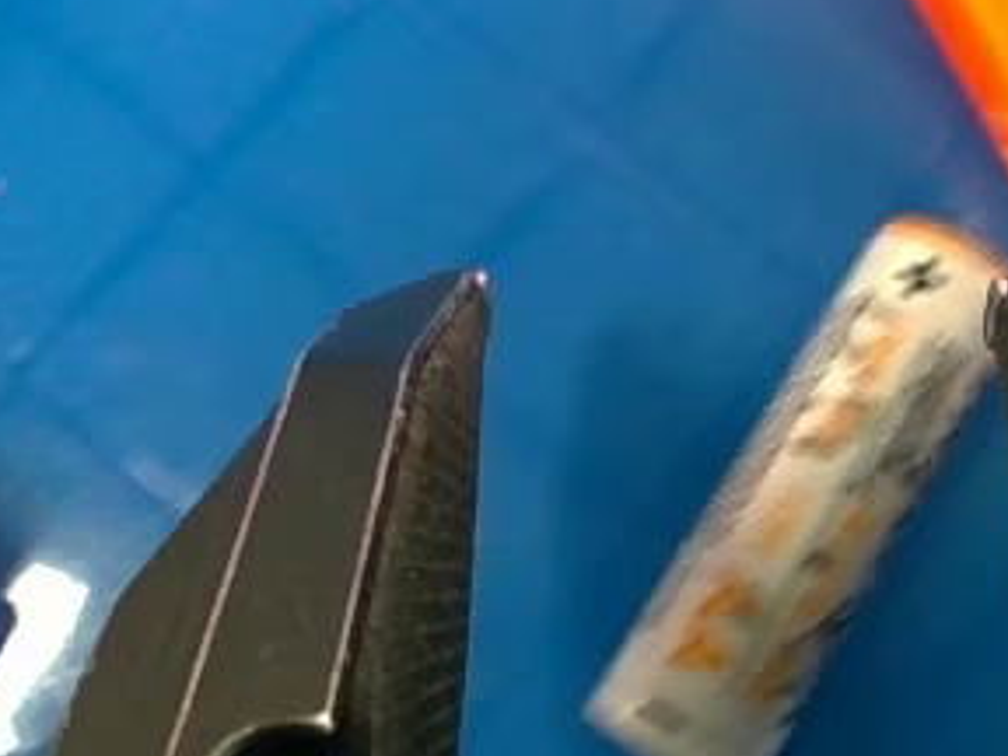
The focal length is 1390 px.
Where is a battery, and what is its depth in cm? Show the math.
Location: (722, 659)
Endpoints: (738, 459), (882, 545)
Size in the image = √((882 - 738)² + (545 - 459)²) = 168 px
Physical size ≈ 1.3 cm
Depth = focal length · physical size / size in the image = 1390 · 1.3 / 168 = 10.8 cm
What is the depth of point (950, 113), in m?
0.13
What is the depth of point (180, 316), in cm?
12.7
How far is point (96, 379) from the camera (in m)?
0.12
